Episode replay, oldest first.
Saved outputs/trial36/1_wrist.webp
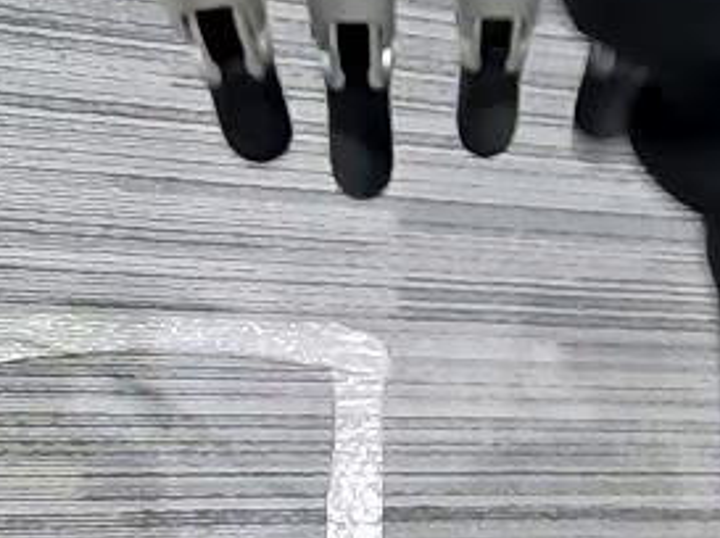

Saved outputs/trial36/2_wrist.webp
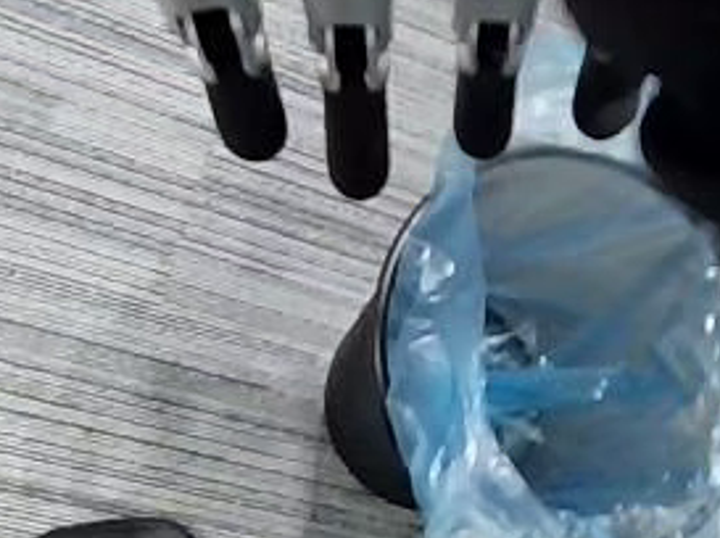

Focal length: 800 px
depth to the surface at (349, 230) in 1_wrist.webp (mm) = 602
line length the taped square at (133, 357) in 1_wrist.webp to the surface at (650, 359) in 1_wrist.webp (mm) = 390
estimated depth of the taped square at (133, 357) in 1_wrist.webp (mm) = 563
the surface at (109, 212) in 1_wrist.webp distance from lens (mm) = 582
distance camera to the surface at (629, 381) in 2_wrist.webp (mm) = 464
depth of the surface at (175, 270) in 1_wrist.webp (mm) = 579
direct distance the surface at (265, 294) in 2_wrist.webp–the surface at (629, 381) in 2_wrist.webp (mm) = 269
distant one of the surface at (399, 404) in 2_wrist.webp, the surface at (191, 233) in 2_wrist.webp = surface at (191, 233) in 2_wrist.webp
